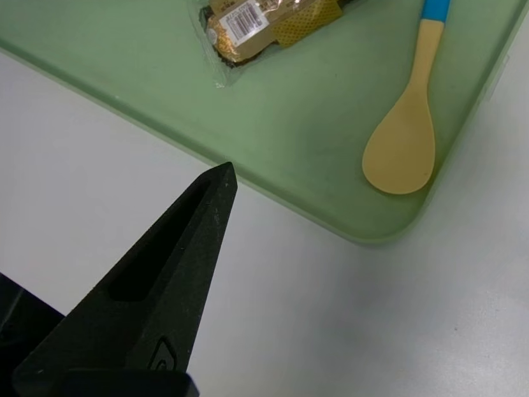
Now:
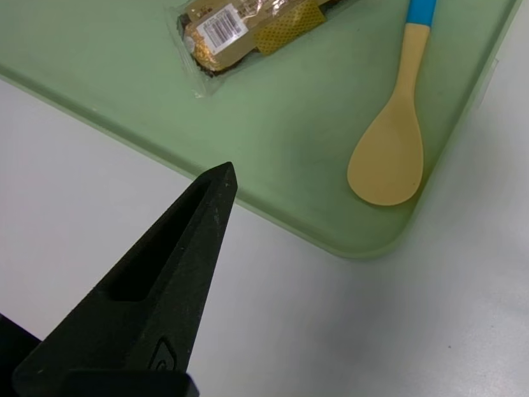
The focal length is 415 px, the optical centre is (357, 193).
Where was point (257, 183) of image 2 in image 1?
[273, 170]
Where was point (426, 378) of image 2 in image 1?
[433, 357]
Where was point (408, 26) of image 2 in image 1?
[423, 22]
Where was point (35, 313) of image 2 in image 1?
[61, 290]
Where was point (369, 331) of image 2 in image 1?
[379, 313]
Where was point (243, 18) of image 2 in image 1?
[265, 12]
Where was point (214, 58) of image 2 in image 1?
[235, 50]
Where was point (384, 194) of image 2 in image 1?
[397, 182]
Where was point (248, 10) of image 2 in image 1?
[270, 4]
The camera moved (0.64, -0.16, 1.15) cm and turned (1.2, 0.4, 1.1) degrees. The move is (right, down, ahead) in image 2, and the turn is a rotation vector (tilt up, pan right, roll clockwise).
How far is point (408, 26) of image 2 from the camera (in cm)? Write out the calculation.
In image 1: (423, 22)
Lens distortion: small
With the camera's turn undone = (423, 22) rotated by (-1.2, -0.4, -1.1) degrees = (416, 31)
Shift in x = 416 - 408 = 8 px, too small to triangulate
Depth ≈ 23.4 cm
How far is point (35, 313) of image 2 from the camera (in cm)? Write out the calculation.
In image 1: (61, 290)
Lens distortion: small
With the camera's turn undone = (61, 290) rotated by (-1.2, -0.4, -1.1) degrees = (57, 305)
Shift in x = 57 - 35 = 22 px
Pixels from centre = 57 - 357 = -300 px
Depth = (focal length × move right - pixels from centre × move ahead) / shift = (415 × 0.64 - (-300) × 1.15) / 22 = (265.6 - (-345)) / 22 = 610.6 / 22 = 27.8 cm
